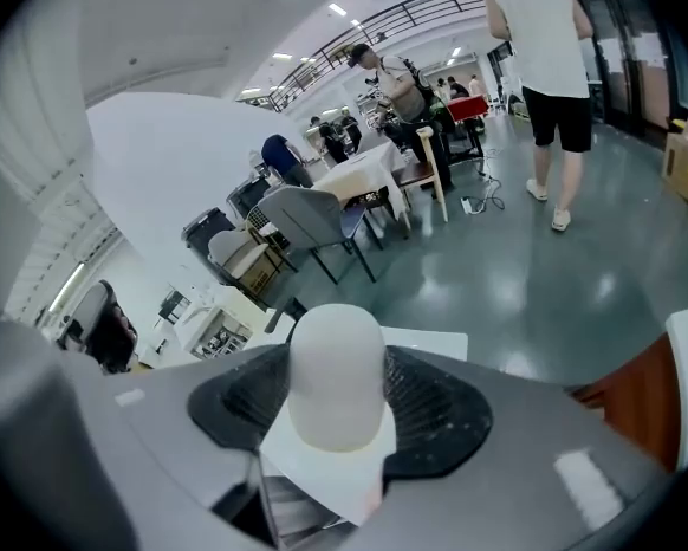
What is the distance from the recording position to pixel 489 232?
0.986 meters

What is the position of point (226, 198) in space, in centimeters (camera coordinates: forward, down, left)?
(224.7, -114.7, 178.2)

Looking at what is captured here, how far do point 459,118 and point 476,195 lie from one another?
0.961 m

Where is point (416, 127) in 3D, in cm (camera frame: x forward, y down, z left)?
(117.2, -124.9, -63.3)

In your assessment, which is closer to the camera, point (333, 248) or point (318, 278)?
point (318, 278)

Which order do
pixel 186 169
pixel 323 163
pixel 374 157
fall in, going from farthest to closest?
pixel 323 163 > pixel 186 169 > pixel 374 157

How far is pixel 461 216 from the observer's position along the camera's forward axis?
3.962 feet

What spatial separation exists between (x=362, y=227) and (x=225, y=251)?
1424 mm

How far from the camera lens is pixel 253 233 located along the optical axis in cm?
161.5

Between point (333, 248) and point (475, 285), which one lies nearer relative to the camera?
point (475, 285)

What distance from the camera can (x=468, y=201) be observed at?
4.043 feet

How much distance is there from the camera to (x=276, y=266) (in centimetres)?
197.6

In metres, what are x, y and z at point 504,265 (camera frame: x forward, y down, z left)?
(0.806, -0.039, -0.892)

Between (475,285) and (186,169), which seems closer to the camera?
(475,285)

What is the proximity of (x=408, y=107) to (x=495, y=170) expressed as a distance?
45.18 inches

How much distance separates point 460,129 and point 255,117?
13.377 feet

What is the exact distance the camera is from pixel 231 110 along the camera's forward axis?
214.2cm

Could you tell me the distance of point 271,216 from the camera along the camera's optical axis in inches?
34.49

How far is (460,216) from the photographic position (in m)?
1.217

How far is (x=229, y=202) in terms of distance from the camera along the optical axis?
7.223 feet

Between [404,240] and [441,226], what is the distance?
0.309m

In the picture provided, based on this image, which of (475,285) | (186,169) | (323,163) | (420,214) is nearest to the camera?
(475,285)

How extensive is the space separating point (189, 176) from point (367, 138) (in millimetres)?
2382
